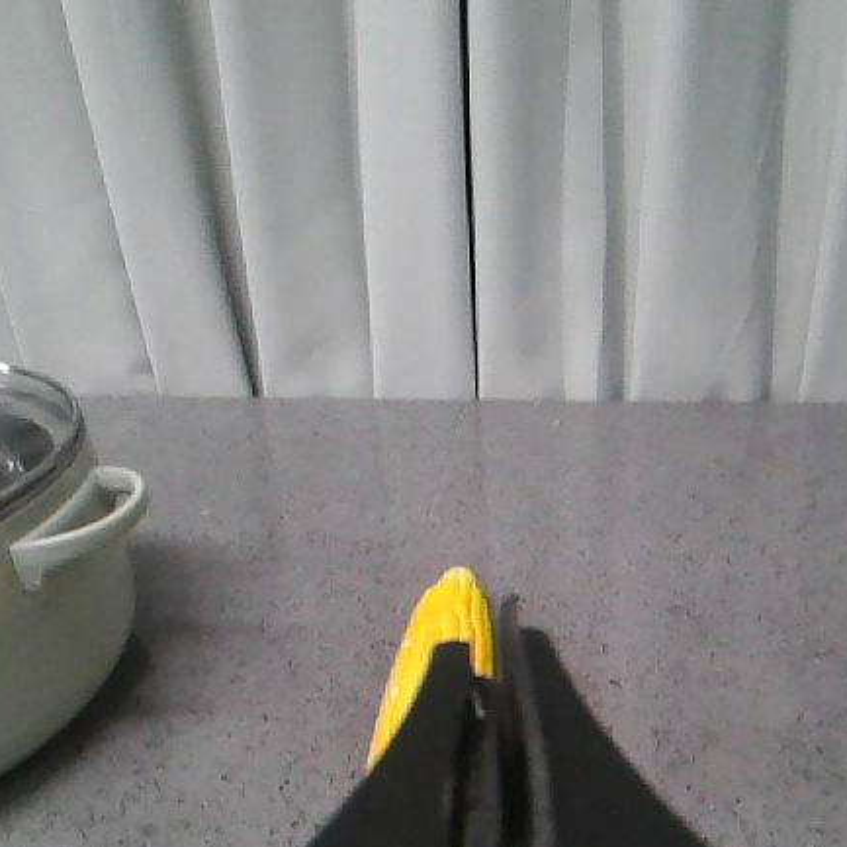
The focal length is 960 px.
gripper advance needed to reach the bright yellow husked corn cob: 13.0 inches
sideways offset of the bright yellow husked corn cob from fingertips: 0.7 inches to the left
